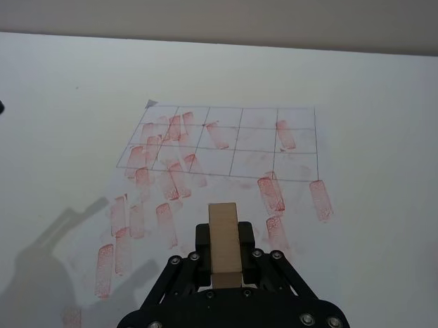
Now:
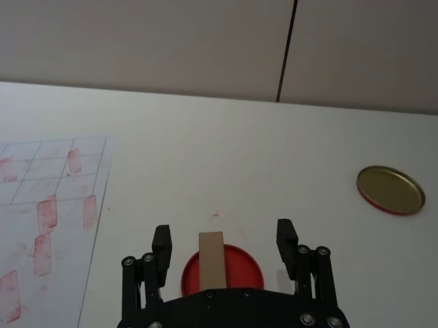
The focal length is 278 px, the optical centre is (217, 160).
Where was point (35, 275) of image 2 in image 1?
hidden
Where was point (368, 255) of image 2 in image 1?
out of view
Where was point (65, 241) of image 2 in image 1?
[299, 230]
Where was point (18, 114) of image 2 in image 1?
[211, 76]
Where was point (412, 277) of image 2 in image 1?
out of view
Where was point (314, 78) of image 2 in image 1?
out of view
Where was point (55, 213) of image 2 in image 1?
[280, 193]
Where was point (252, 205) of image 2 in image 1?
out of view
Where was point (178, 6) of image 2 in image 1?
out of view
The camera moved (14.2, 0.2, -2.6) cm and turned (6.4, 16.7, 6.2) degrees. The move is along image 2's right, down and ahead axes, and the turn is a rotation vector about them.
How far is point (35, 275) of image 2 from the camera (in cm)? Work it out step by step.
In image 1: hidden, so can't triangulate
Estimated depth ~ 22.4 cm
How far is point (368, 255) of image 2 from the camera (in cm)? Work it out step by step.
In image 1: out of view, so can't triangulate
Estimated depth ~ 24.0 cm
